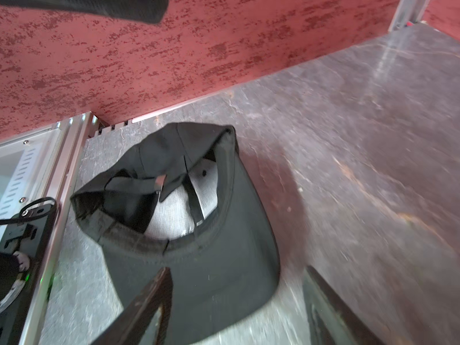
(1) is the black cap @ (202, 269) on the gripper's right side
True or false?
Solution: false
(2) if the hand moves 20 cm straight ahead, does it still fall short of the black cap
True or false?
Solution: false
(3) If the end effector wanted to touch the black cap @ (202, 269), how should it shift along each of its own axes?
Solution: left by 3.7 cm, down by 9.1 cm, forward by 7.6 cm
